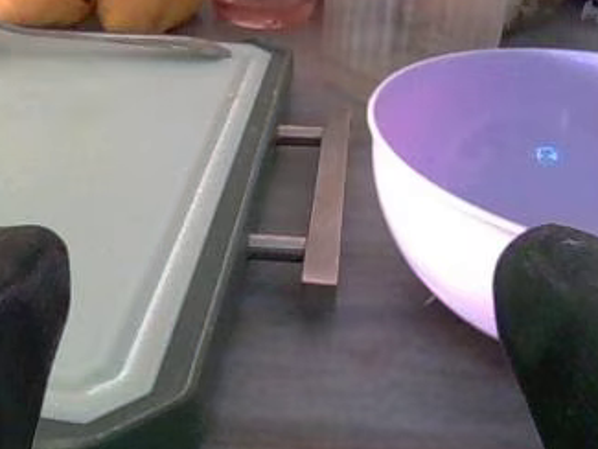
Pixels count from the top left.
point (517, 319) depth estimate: 96 millimeters
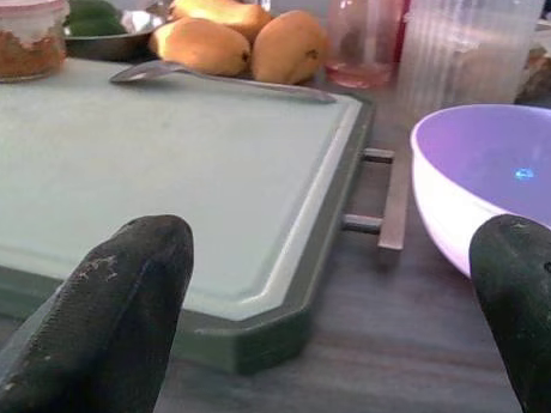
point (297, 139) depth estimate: 317 millimeters
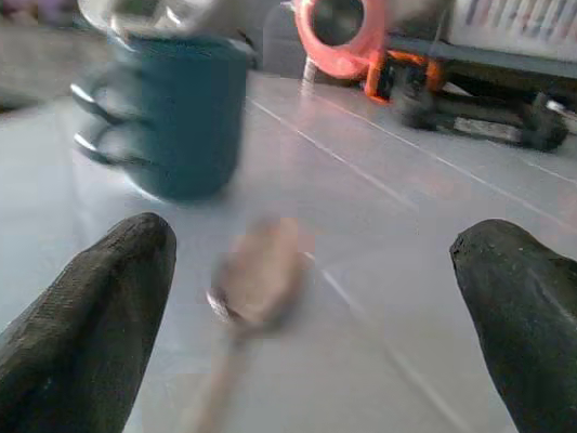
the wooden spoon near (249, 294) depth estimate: 186 millimeters
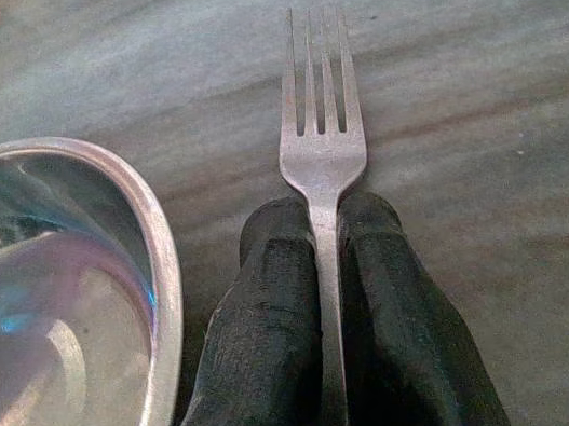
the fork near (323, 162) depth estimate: 116 millimeters
